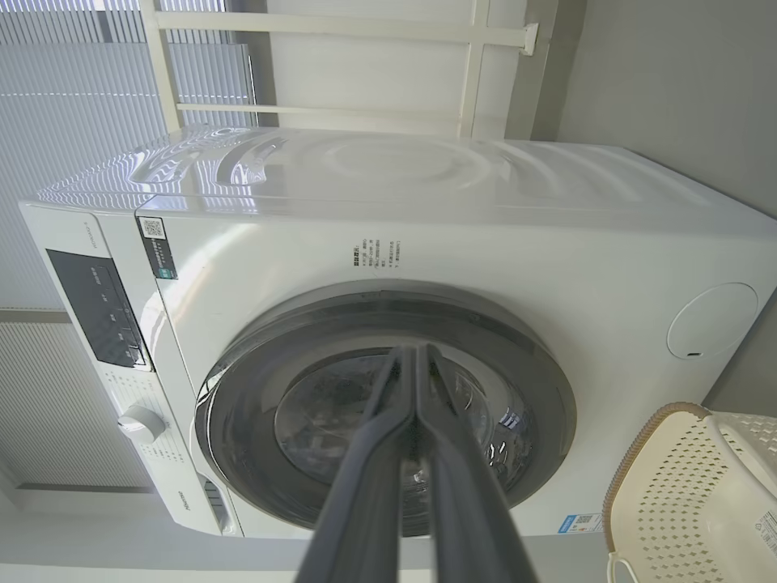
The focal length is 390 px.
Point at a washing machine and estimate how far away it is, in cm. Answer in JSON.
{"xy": [261, 253], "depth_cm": 36.8}
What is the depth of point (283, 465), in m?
0.53
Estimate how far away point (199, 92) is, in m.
0.94
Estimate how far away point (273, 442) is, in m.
0.50
